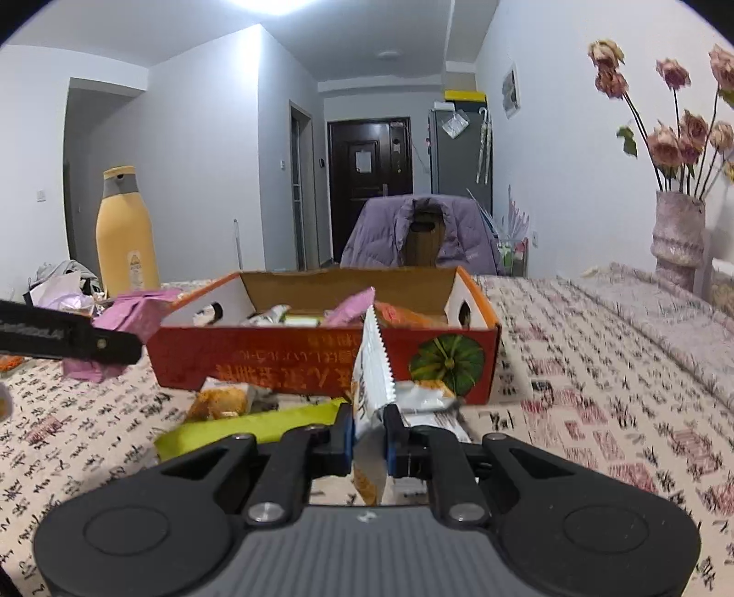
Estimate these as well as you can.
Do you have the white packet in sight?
yep
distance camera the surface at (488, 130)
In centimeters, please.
I'd estimate 253.0 cm.
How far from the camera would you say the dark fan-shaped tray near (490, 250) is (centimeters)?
I can't see the dark fan-shaped tray here.
